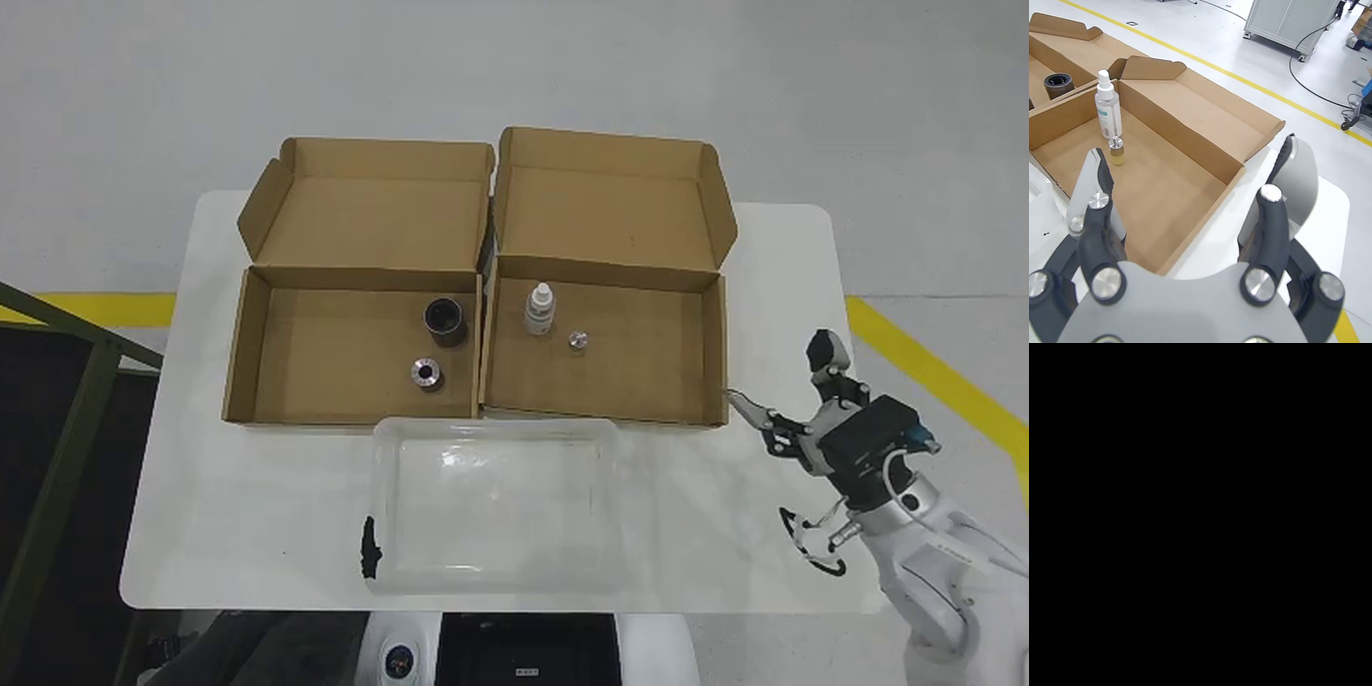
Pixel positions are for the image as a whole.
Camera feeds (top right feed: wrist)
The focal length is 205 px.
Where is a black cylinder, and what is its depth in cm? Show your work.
Position in the image: (1058, 85)
Endpoints: (1046, 89), (1071, 78)
Size in pixels = √((1071 - 1046)² + (89 - 78)²) = 27 px
True size ≈ 5.0 cm
Distance from the camera = focal length × true size / size in pixels = 205 × 5.0 / 27 = 38.0 cm
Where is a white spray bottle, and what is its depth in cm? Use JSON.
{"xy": [1107, 110], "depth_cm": 35.2}
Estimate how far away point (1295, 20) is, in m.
2.151
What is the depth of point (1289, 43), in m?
2.323
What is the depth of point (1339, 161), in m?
1.366
